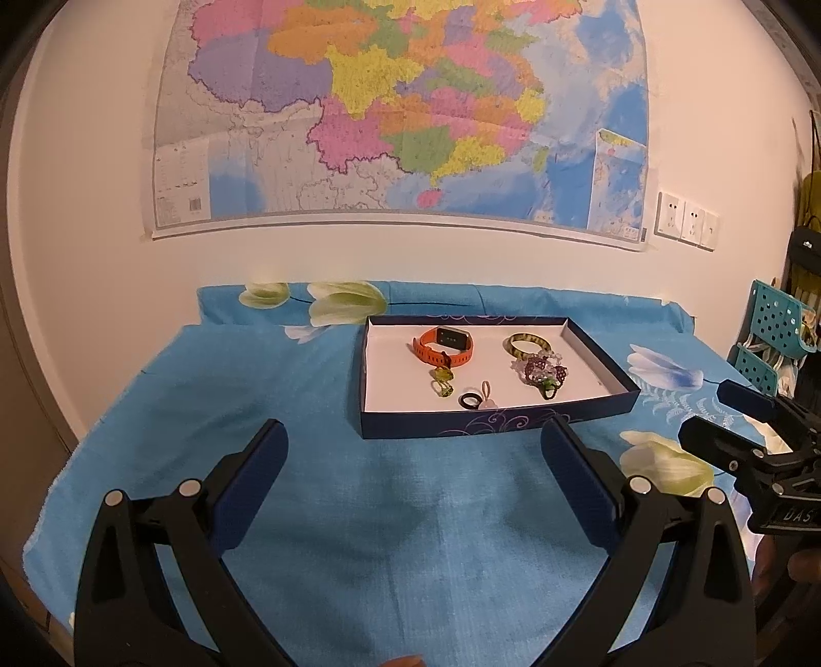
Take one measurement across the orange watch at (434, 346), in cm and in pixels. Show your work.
Physical size ~ 7.6 cm
Edges: (413, 344), (472, 350)
Size in pixels = sqrt((472 - 413)**2 + (350 - 344)**2) = 59 px
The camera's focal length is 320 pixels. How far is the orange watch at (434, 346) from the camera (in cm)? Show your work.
Depth = focal length * physical size / size in pixels = 320 * 7.6 / 59 = 41.2 cm
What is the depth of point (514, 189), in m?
0.438
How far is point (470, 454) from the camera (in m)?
0.252
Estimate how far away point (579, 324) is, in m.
0.508
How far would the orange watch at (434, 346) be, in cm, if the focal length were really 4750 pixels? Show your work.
Depth = focal length * physical size / size in pixels = 4750 * 7.6 / 59 = 611.9 cm
